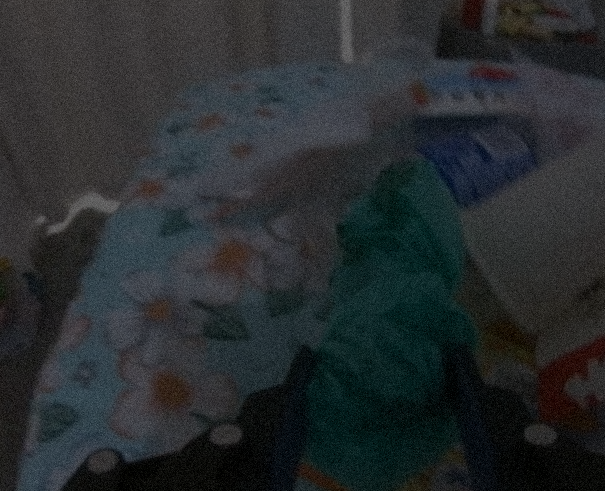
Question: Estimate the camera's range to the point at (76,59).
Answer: Around 38.6 in.

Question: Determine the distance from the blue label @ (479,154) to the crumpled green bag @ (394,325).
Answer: Roughly 6.0 in.

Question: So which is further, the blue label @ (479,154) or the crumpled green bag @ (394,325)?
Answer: The blue label.

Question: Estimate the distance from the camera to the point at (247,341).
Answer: Its depth is about 8.3 in.

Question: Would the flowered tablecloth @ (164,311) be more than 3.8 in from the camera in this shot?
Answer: Yes

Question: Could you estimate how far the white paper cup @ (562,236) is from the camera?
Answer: It's about 6.0 in away.

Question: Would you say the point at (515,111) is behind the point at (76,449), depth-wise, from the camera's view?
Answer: Yes

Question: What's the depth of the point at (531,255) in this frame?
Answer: Looks like 6.1 in.

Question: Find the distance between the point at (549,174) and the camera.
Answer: 6.3 in from the camera.

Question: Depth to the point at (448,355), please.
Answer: I'd estimate 4.3 in.

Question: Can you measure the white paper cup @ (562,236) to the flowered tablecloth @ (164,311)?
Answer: Roughly 8.1 in.

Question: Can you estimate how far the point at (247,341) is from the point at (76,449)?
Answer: ~4.3 in

